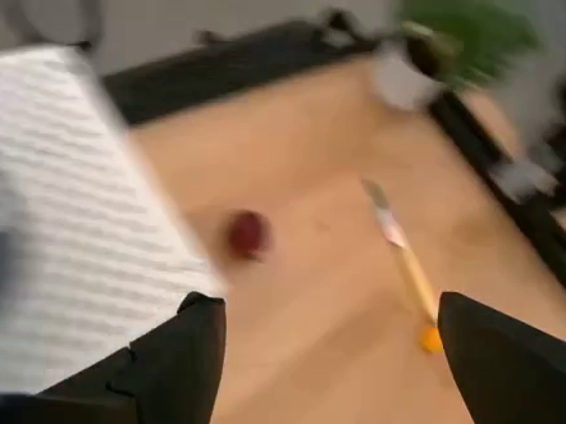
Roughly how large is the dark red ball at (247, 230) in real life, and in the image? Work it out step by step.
Physical span ≈ 4.7 cm
Endpoints: (247, 212), (247, 258)
Apparent span = 258 − 212 = 46 px
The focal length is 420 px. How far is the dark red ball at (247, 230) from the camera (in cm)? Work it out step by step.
Depth = focal length × physical span ÷ apparent span = 420 × 4.7 ÷ 46 = 42.9 cm
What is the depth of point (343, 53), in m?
0.632
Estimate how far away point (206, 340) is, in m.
0.088
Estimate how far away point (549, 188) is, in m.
0.641
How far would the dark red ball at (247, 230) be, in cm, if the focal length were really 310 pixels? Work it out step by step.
Depth = focal length × physical span ÷ apparent span = 310 × 4.7 ÷ 46 = 31.7 cm
